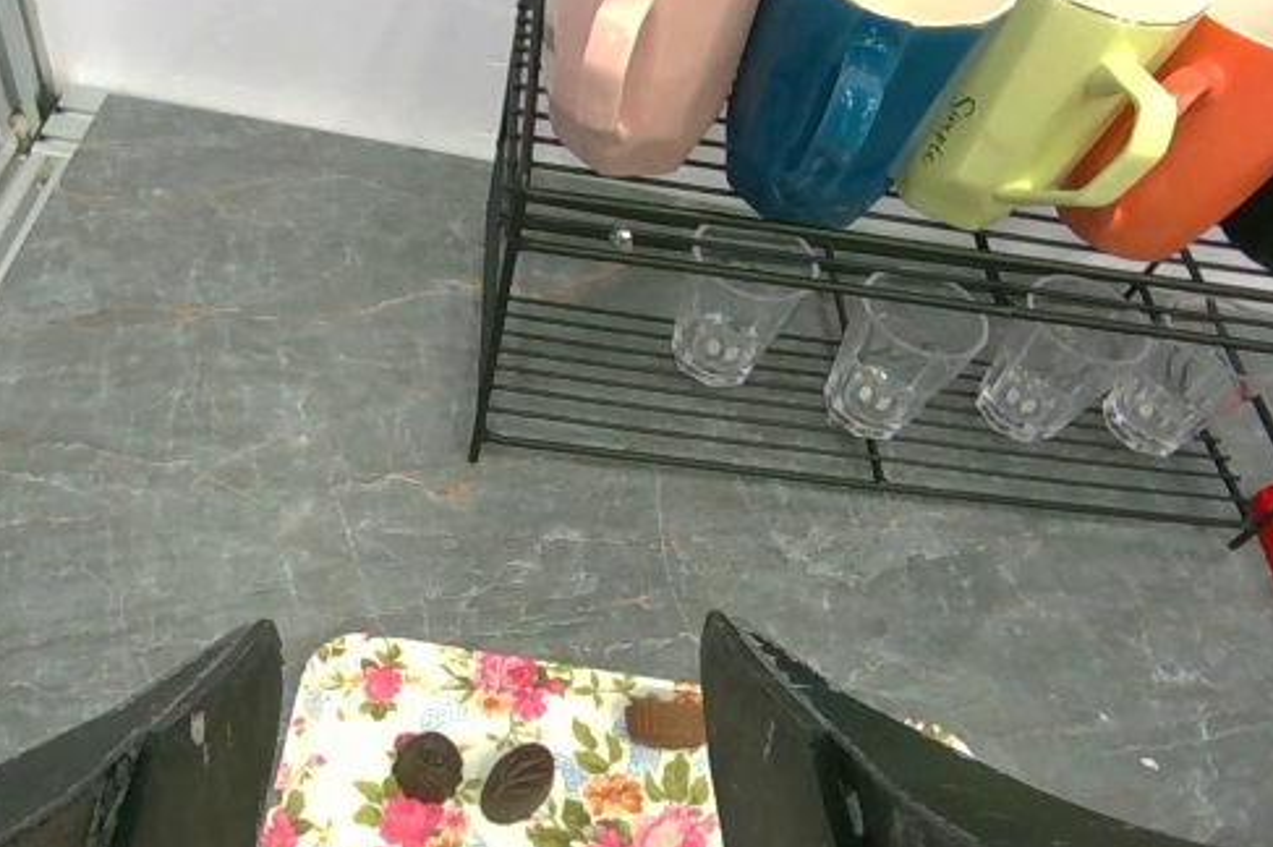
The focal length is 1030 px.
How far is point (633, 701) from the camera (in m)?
0.44
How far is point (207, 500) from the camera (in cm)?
48.6
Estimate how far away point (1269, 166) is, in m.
0.41
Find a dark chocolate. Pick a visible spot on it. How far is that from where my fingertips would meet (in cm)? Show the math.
Where the fingertips would meet: at (489, 644), depth ≈ 14.9 cm
Dark chocolate: at (429, 762), depth ≈ 41.3 cm
Forward = object depth − fingertip depth = 41.3 − 14.9 = 26.4 cm
Right of the fingertips ≈ -2.7 cm
Down from the fingertips ≈ 8.0 cm
Total distance = √(forward² + right² + down²) = √(26.4² + (-2.7)² + 8.0²) = 27.7 cm
